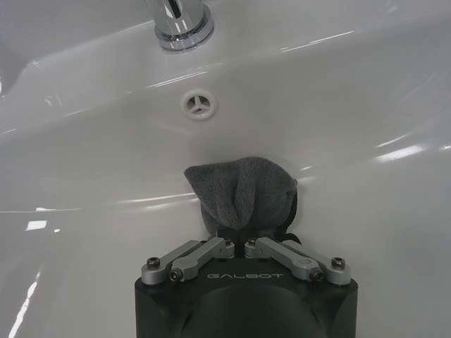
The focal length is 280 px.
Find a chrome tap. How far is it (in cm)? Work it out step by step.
Pixel: (176, 21)
Edge pixels: (154, 25), (213, 25)
Apparent size = 213 - 154 = 59 px
Physical size ≈ 4.7 cm
Distance from the camera = focal length · physical size / apparent size = 280 · 4.7 / 59 = 22.3 cm
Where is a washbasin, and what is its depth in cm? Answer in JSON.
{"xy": [84, 141], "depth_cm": 23.5}
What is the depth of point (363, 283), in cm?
20.7
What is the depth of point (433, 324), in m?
0.182
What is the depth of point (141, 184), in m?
0.261
